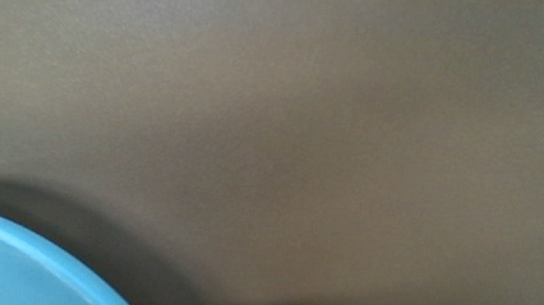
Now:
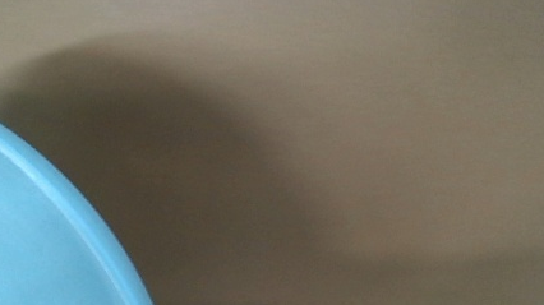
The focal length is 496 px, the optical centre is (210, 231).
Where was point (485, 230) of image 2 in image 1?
[387, 262]
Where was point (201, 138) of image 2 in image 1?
[61, 166]
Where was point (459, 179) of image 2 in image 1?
[349, 203]
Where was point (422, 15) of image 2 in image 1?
[284, 11]
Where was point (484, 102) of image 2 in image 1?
[366, 111]
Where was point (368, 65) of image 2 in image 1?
[232, 73]
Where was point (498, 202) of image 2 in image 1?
[397, 228]
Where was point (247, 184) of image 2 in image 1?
[117, 218]
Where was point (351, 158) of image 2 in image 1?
[227, 183]
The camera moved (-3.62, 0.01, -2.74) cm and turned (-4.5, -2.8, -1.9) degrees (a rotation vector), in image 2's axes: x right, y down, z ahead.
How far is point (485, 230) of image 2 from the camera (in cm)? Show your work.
In image 1: (387, 262)
Lens distortion: small
Without the rotation = (387, 262) rotated by (4.5, 2.8, 1.9) degrees = (414, 230)
Disparity in x = 414 - 485 = -71 px
Pixels from centre = 414 - 210 = 204 px
Depth = (focal length * move right - pixels from centre * move ahead) / disparity = (496 * (-3.62) - 204 * (-2.74)) / (-71) = (-1795.52 - (-558.96)) / (-71) = -1236.56 / (-71) = 17.4 cm
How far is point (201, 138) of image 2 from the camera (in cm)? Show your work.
In image 1: (61, 166)
Lens distortion: small
Without the rotation = (61, 166) rotated by (4.5, 2.8, 1.9) degrees = (88, 122)
Disparity in x = 88 - 201 = -113 px
Pixels from centre = 88 - 210 = -122 px
Depth = (focal length * move right - pixels from centre * move ahead) / disparity = (496 * (-3.62) - (-122) * (-2.74)) / (-113) = (-1795.52 - 334.28) / (-113) = -2129.8 / (-113) = 18.8 cm
